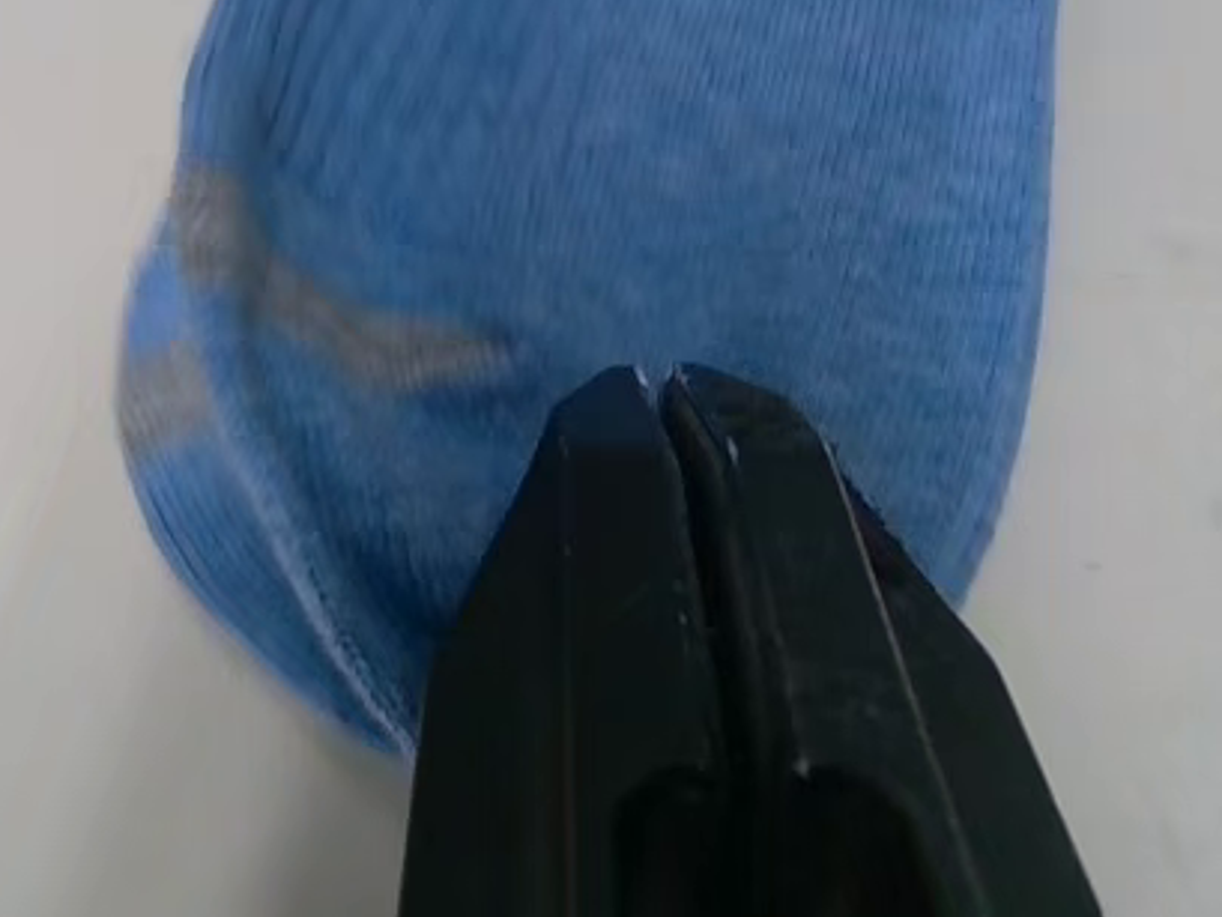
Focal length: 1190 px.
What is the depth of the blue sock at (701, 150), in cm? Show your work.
Actual size ≈ 8.0 cm
Edges: (193, 68), (1042, 205)
Size in pixels = √((1042 - 193)² + (205 - 68)²) = 860 px
Distance = focal length · actual size / size in pixels = 1190 · 8.0 / 860 = 11.1 cm
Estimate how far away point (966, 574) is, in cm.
9.3
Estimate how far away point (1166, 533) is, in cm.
9.2
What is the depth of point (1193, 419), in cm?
9.6
